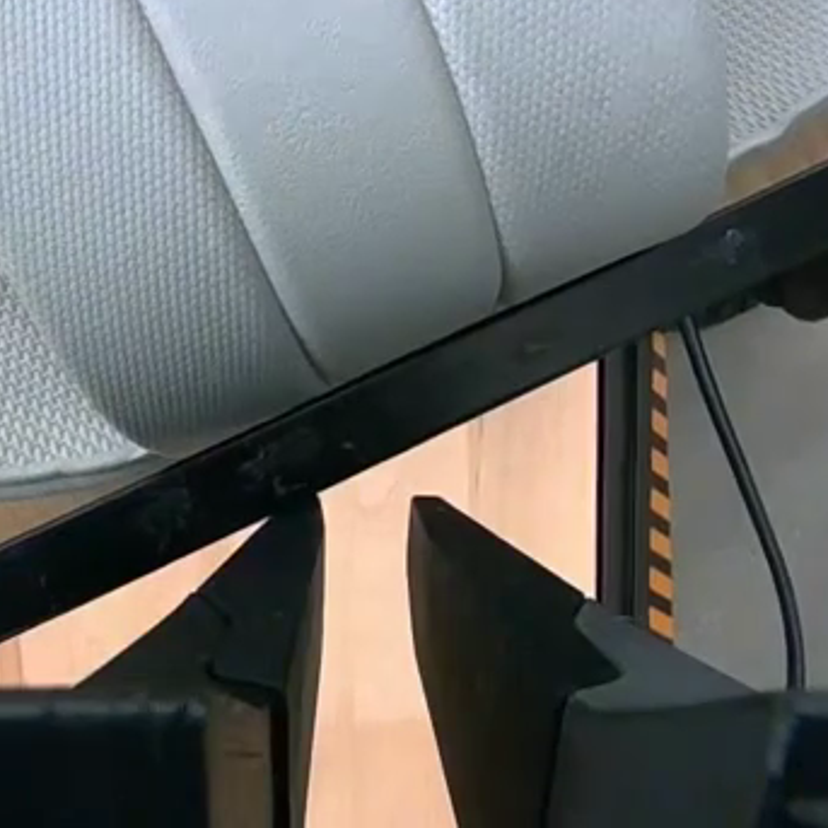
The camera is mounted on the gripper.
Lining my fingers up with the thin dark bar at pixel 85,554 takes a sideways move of 3.6 centimeters to the left.
